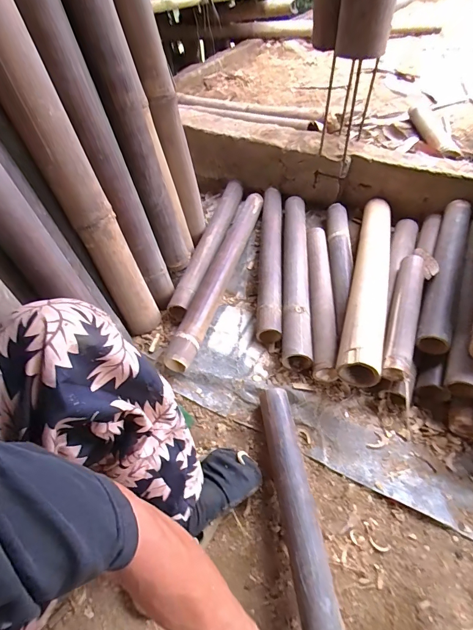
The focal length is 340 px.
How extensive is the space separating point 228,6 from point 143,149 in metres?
1.74

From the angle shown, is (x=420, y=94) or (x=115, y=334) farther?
(x=420, y=94)

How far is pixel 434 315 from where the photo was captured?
28.54 inches

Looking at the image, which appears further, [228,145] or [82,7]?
[228,145]

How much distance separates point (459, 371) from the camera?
65.1 cm

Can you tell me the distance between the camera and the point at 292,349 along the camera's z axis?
0.75 m

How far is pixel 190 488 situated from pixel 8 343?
0.36m

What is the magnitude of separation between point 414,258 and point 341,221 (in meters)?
0.27

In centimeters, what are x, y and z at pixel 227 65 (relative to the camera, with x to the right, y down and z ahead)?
(-4.7, -131.4, 179.8)

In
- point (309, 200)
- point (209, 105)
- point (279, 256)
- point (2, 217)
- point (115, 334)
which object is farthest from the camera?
point (209, 105)

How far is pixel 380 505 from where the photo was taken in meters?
0.61

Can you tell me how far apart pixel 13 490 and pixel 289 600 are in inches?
20.15

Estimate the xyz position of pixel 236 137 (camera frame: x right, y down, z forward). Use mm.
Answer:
(-1, -589, 1136)

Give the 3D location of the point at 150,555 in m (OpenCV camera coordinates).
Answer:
(-0.076, 0.212, 0.301)

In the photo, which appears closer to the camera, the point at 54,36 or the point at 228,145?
the point at 54,36

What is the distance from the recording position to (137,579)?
11.74 inches

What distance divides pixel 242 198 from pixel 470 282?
73.4 cm

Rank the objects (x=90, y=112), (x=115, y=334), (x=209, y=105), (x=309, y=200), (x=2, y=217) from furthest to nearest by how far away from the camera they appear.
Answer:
(x=209, y=105)
(x=309, y=200)
(x=90, y=112)
(x=2, y=217)
(x=115, y=334)

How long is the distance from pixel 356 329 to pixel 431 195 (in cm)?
56.4

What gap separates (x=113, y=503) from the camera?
298 millimetres

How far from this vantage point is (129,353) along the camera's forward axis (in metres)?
0.36

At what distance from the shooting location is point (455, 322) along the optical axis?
0.72 metres

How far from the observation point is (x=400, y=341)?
2.286 feet
